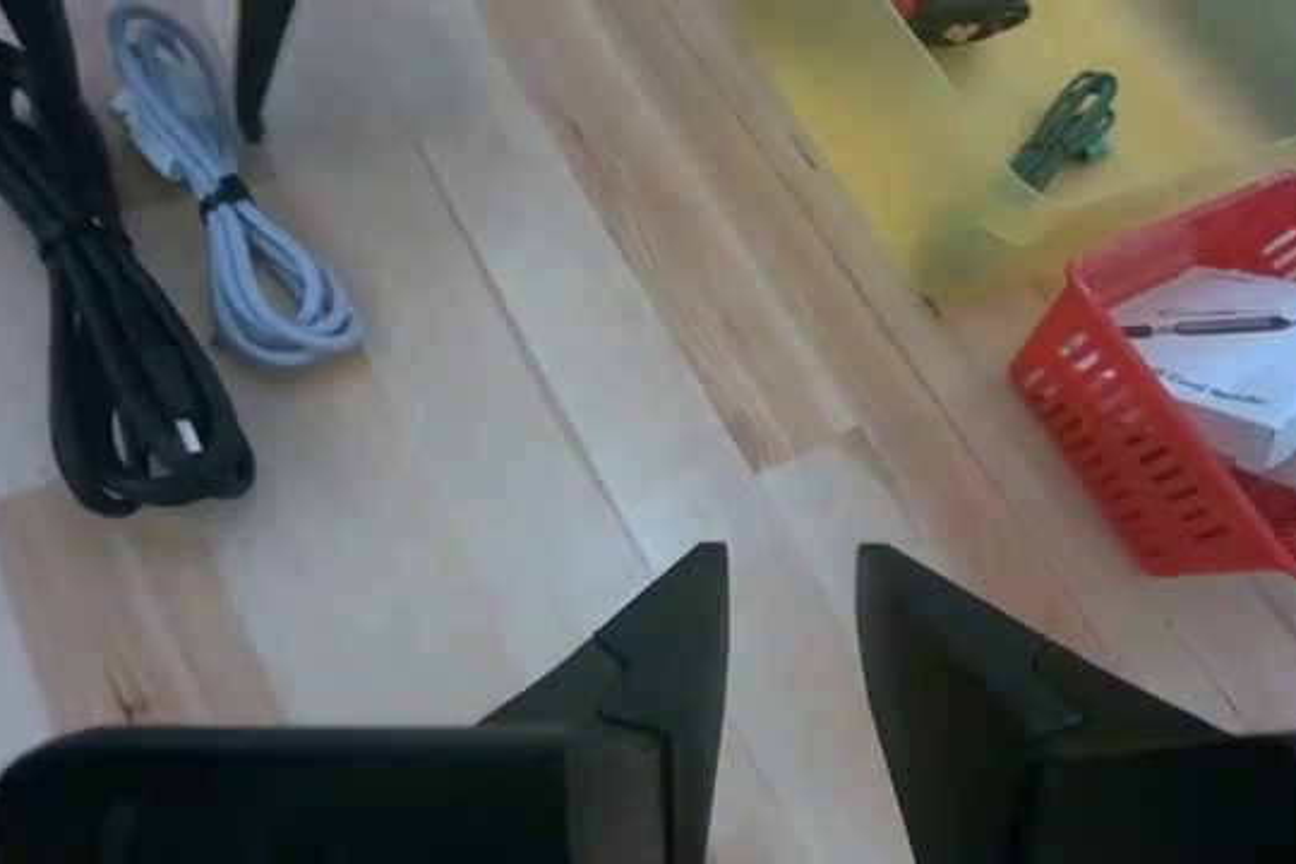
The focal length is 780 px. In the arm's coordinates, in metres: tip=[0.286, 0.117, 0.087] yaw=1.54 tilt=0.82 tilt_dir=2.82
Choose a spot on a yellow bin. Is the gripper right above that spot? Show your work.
Yellow bin: at (1254, 85)
Going straight down, the gripper lands at: (634, 669)
Error right in the image ≈ 0.302 m
Error up in the image ≈ 0.298 m
Image right, in the arm's axes = (cos(yaw), sin(yaw)) = (cos(1.54), sin(1.54)) = (0.031, 1.000)
Image up, in the arm's axes = (-sin(yaw), cos(yaw)) = (-1.000, 0.031)
Move = error right * image right + error up * image up = 0.302 * (0.031, 1.000) + 0.298 * (-1.000, 0.031) = (-0.289, 0.311) m
Target = tip + move = (0.286, 0.117) + (-0.289, 0.311) = (-0.003, 0.428) m
Distance to move = sqrt((-0.289)^2 + 0.311^2) = 0.425 m
Lined up (within 0.02 m)? 0.425 >= 0.02, so no
